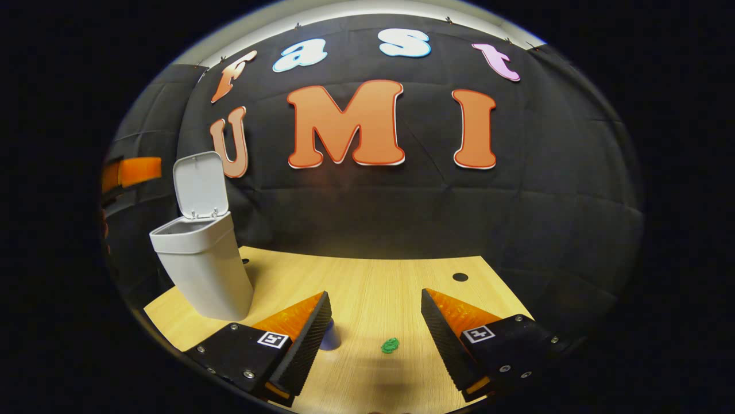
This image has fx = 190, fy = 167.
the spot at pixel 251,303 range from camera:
14.6 inches
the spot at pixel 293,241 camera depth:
26.4 inches
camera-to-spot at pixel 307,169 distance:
22.1 inches
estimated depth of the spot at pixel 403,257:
25.7 inches
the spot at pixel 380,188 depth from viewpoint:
22.3 inches
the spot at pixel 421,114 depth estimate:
18.7 inches
